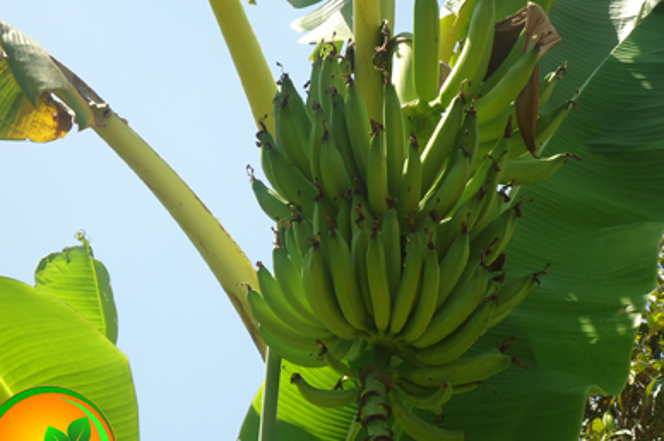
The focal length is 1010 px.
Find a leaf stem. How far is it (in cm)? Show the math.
Position in the image: (187, 216)
Opposite edges: (110, 113), (264, 351)
Size in pixels = sqrt((264 - 110)**2 + (351 - 113)**2) = 283 px
Real size ~ 38.9 cm
Distance = focal length * real size / size in pixels = 1010 * 38.9 / 283 = 138.8 cm
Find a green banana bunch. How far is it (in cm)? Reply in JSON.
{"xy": [397, 228], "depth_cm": 115.6}
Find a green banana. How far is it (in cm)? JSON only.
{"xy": [426, 38], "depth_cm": 128.9}
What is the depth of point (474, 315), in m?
1.180
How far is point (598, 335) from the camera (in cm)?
133.4
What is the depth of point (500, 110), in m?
1.278
